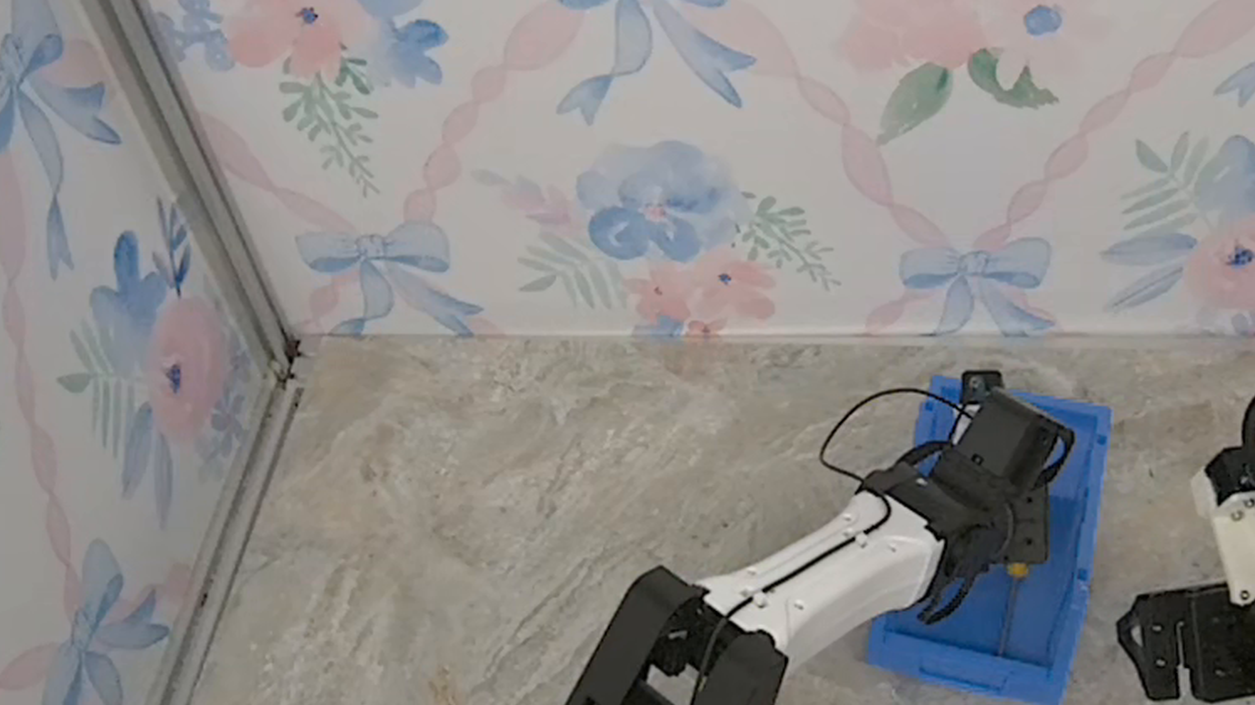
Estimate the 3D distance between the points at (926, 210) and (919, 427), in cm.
23.4
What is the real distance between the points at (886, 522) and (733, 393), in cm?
45.8
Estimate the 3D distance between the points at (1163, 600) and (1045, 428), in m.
0.152
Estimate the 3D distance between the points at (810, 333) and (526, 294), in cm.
27.9
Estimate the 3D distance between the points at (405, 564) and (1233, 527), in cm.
67.6
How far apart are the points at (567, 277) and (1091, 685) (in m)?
0.616
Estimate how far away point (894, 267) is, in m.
1.198
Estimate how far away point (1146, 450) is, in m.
1.149
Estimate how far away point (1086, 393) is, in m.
1.188
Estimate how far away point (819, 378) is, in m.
1.206
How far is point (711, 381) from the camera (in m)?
1.200
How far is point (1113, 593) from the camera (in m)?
1.049
